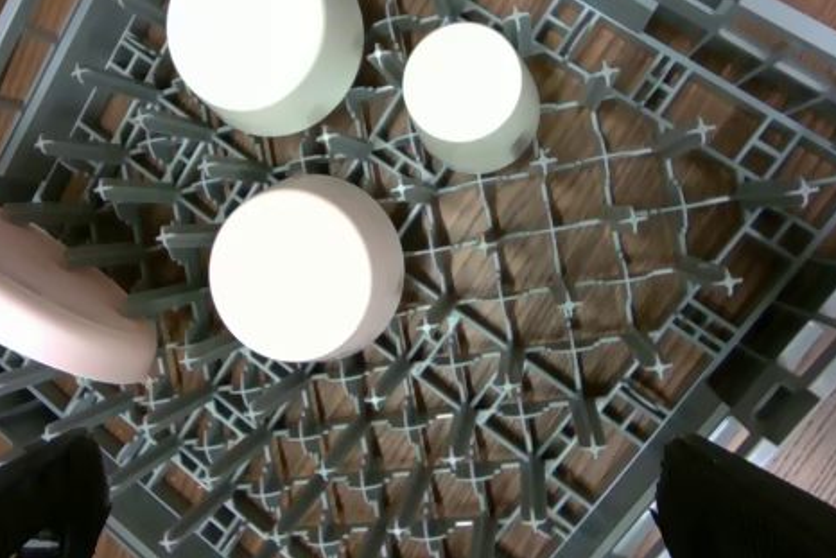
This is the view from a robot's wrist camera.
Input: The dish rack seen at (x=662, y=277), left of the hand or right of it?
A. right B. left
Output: A
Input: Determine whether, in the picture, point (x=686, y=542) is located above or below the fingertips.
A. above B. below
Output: B
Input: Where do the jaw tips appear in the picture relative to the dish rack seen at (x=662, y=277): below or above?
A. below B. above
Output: A
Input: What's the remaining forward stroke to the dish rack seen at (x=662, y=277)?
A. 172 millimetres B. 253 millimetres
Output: B
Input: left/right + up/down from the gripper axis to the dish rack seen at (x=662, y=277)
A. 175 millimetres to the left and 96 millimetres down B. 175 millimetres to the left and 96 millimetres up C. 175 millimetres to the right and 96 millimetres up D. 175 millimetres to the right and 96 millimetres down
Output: D
